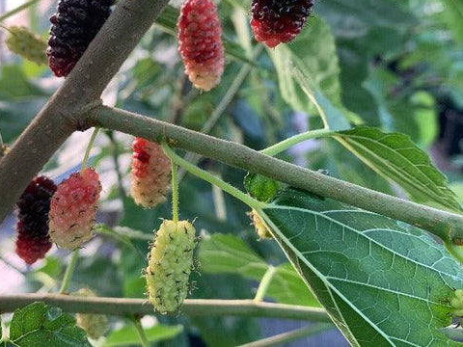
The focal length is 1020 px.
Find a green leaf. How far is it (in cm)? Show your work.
Location: (399, 164)
Edge pixels: (337, 131), (460, 206)
Apparent span = sqrt((460 - 337)**2 + (206 - 131)**2) = 144 px
True span ~ 3.6 cm
Depth = focal length * true span / apparent span = 1020 * 3.6 / 144 = 25.5 cm
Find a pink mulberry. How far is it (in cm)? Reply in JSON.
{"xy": [201, 41], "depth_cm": 25.3}
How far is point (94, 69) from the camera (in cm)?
23.0
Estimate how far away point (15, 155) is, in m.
0.237
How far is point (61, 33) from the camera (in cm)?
24.4
